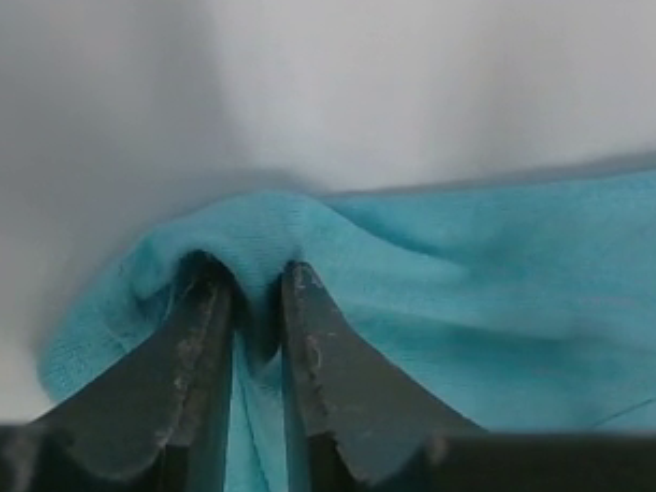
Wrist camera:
Relative to the camera, the point at (226, 44) sits at a depth of 14 cm.
Between the point at (345, 374) and the shirt located at (644, 284), the more distant from the lens is the shirt located at (644, 284).
Between the point at (422, 346) and the point at (319, 26), the one closer to the camera is the point at (319, 26).
The point at (340, 299) has a depth from the camera of 17 cm.
From the lens, the point at (254, 372) is about 16 cm away.
Along the camera's viewing axis, the point at (241, 172) is 15 cm out.
